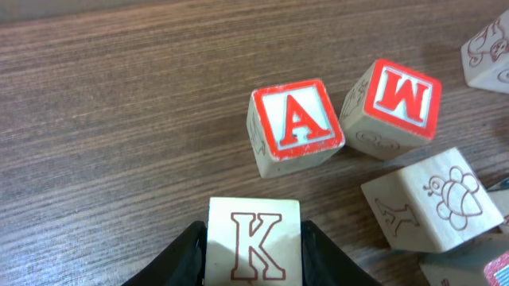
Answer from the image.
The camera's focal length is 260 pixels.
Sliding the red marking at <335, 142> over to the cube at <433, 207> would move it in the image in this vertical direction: down.
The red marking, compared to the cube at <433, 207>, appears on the left side in the image.
